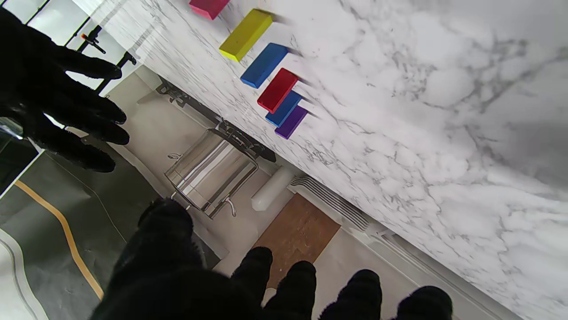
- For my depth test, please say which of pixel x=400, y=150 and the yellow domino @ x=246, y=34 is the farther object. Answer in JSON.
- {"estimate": "pixel x=400, y=150"}
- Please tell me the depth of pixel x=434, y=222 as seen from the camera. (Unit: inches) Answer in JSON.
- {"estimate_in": 13.6}
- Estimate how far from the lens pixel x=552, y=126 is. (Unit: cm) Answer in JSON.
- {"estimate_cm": 11.6}
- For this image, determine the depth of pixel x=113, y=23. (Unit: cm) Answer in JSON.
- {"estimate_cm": 61.4}
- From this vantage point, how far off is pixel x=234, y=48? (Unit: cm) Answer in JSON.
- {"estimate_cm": 18.3}
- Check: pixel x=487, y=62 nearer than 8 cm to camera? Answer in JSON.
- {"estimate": false}
